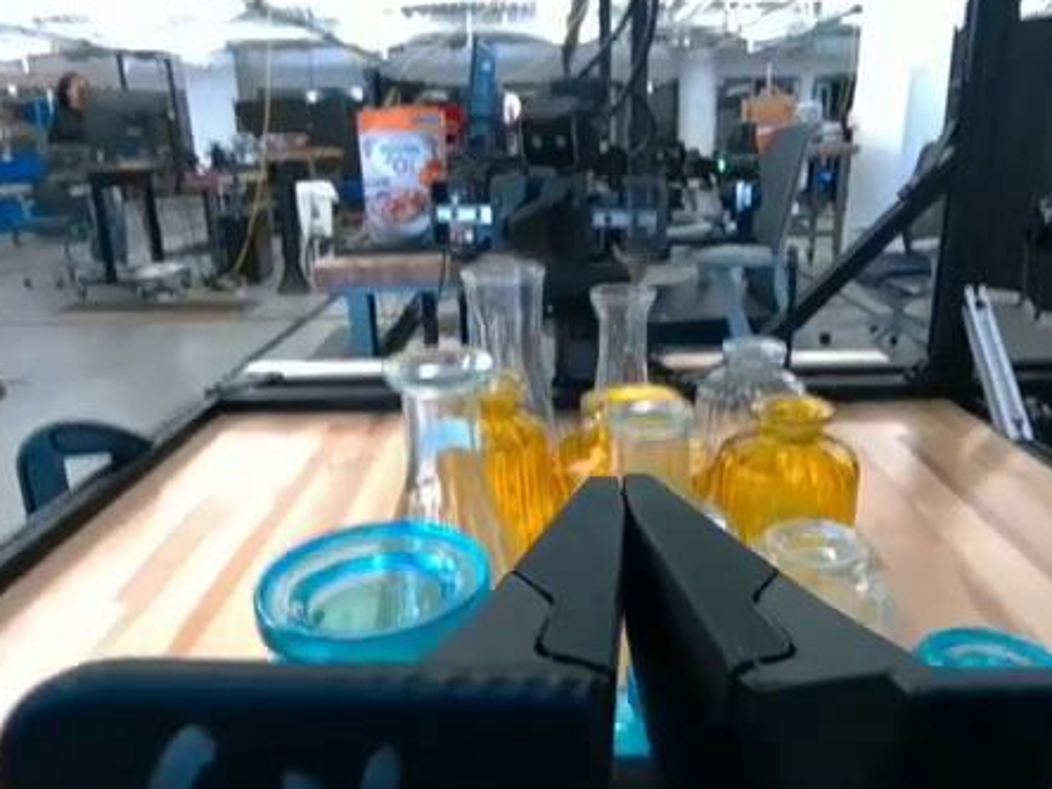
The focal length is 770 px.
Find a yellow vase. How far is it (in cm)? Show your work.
Position in the image: (780, 479)
Endpoints: (710, 478), (855, 453)
Size in the image = sqrt((855 - 710)**2 + (478 - 453)**2) = 147 px
Real size ~ 6.3 cm
Depth = focal length * real size / size in the image = 770 * 6.3 / 147 = 33.0 cm
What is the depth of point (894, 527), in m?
0.515
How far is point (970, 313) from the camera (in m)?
0.713
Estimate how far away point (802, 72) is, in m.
4.489
